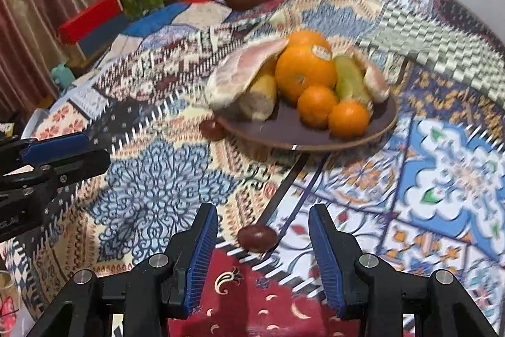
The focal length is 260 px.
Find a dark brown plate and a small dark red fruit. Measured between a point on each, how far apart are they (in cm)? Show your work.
Dark brown plate: pixel (294, 130), depth ≈ 23.9 cm
Small dark red fruit: pixel (212, 128), depth ≈ 24.8 cm
Offset in the image plane ≈ 7.8 cm
Depth offset = 24.8 - 23.9 = 0.9 cm
Distance = √(offset in the image plane² + depth offset²) = √(7.8² + 0.9²) = 7.9 cm
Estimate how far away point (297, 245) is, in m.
0.169
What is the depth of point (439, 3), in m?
0.393
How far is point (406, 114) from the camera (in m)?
0.236
